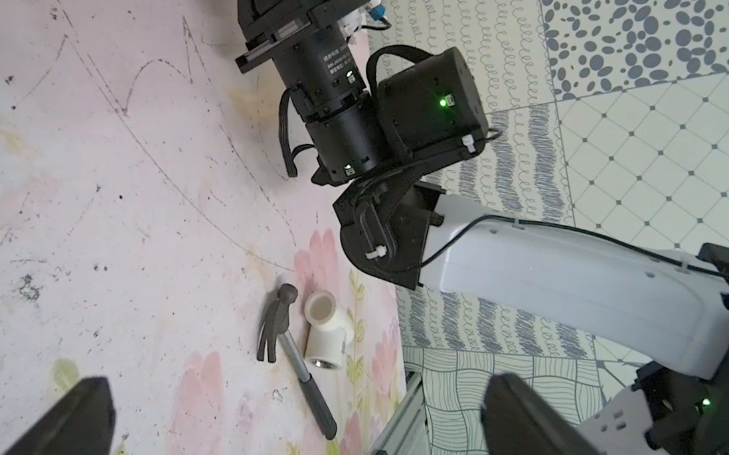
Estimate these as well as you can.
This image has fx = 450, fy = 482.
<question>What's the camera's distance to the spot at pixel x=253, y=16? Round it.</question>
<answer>12 in</answer>
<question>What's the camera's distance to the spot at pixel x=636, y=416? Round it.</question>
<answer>15 in</answer>
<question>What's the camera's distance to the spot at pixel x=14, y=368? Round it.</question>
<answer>8 in</answer>
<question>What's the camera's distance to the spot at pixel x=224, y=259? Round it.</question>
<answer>14 in</answer>
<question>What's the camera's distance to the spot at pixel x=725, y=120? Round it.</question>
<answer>25 in</answer>
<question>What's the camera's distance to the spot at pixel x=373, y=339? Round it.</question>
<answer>25 in</answer>
